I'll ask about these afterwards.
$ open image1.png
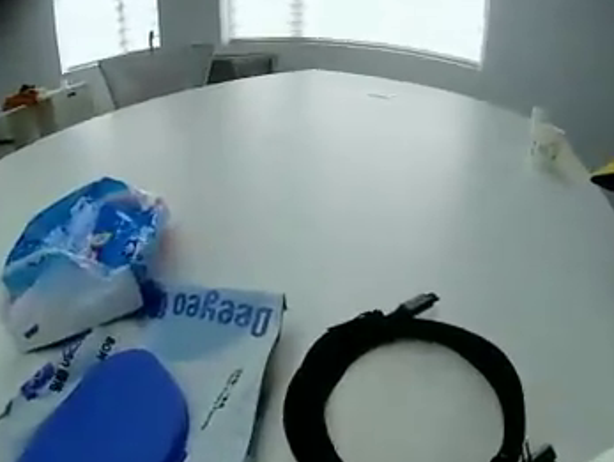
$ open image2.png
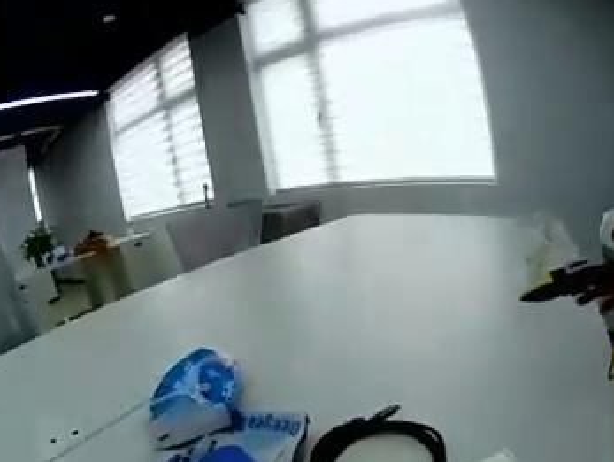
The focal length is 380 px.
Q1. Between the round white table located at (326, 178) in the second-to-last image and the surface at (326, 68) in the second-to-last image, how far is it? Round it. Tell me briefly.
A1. Roughly 212 centimeters in a straight line.

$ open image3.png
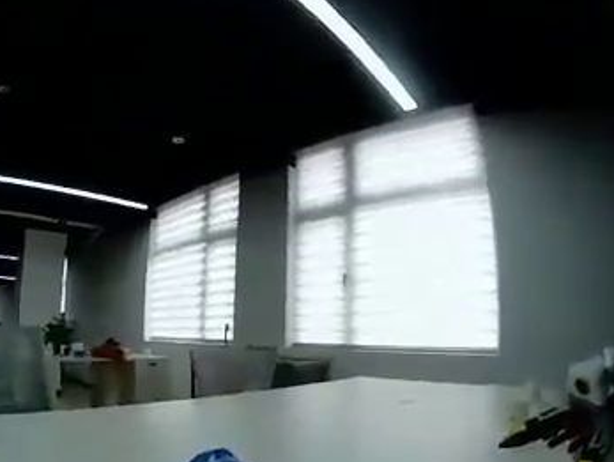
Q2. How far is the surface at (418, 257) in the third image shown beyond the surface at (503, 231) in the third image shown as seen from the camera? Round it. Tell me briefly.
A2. Looks like 36 centimeters.

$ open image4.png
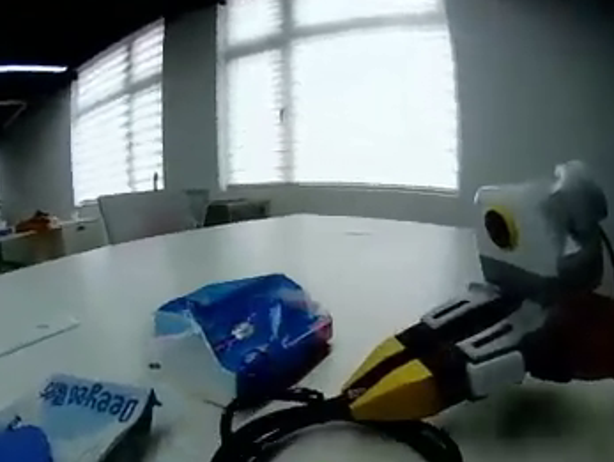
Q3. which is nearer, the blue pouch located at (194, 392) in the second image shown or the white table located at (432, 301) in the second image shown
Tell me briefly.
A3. The blue pouch sits closer.

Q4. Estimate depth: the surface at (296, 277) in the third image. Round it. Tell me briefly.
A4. The camera is 325 centimeters from the surface at (296, 277) in the third image.

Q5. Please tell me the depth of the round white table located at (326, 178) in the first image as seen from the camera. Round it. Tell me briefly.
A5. Close to 42 centimeters.

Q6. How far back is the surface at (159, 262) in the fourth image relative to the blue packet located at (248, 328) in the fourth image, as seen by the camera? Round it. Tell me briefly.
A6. Roughly 44 centimeters farther from the camera.

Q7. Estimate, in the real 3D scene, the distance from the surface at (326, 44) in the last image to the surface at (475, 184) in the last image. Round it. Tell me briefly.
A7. That's roughly 135 centimeters.

